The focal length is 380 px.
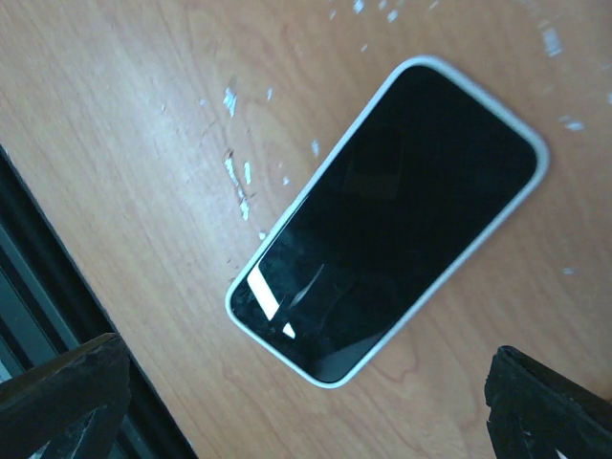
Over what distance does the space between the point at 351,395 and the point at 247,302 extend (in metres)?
0.076

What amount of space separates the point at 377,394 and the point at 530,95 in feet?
0.526

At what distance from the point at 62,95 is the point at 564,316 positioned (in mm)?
272

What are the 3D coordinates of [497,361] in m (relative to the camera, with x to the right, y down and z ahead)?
(0.043, 0.030, 0.083)

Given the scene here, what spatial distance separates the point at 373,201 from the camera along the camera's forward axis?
0.172 metres

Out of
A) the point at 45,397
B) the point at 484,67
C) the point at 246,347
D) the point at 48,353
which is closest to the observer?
the point at 45,397

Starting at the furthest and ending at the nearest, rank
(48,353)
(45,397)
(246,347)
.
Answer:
(48,353) > (246,347) > (45,397)

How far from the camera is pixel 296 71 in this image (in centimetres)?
17.1

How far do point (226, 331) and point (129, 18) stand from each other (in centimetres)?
16.5

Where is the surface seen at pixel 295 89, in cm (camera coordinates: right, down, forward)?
(-0.4, -6.4, 17.3)

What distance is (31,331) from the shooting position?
0.732 feet

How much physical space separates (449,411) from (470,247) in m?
0.089

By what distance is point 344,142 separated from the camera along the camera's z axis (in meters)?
0.170

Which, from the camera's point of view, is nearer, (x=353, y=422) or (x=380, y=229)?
(x=380, y=229)

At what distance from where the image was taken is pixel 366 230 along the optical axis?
17.5 cm

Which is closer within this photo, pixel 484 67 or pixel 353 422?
pixel 484 67

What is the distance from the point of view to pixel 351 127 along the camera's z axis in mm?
168

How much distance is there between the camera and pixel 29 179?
20.6 cm

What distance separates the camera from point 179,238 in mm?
198

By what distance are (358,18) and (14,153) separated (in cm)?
19.5

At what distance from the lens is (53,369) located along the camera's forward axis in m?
0.070

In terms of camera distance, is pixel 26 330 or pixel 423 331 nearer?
pixel 423 331

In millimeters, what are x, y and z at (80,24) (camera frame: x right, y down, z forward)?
(-112, -101, 184)
